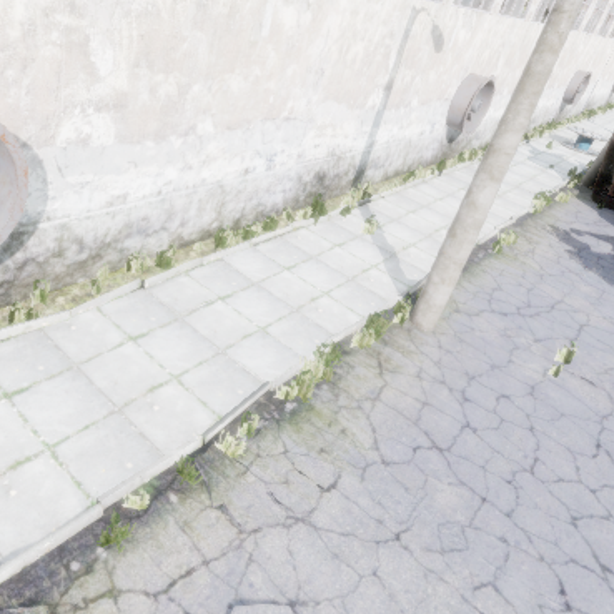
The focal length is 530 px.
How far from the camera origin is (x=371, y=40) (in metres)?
12.3

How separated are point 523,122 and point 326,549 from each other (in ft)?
22.1

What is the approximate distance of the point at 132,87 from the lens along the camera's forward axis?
7.53 metres

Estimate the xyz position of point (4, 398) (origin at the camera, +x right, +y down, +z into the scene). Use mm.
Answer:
(-3896, 1164, 6601)

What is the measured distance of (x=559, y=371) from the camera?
1051 centimetres

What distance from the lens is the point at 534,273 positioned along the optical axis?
14.3 metres

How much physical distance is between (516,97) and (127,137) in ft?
20.1

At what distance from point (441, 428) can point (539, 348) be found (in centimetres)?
386

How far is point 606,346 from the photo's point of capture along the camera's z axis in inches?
477

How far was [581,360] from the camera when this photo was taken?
11.4 m

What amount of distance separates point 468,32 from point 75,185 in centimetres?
1415

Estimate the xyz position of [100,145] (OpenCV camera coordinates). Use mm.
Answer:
(-3194, -2493, 7654)

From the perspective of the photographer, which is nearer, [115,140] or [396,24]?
[115,140]

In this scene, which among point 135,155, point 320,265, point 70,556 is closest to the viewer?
point 70,556

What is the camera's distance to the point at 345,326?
33.0 feet

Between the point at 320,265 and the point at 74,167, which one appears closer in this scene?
the point at 74,167

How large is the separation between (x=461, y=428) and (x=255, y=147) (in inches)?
257

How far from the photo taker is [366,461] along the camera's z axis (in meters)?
7.63

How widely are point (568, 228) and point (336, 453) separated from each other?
1381 centimetres

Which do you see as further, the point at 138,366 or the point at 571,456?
the point at 571,456

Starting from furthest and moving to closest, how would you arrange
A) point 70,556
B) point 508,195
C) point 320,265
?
point 508,195 > point 320,265 > point 70,556

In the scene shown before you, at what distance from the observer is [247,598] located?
225 inches

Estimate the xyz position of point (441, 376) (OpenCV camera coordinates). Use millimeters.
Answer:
(2220, 1117, 9653)
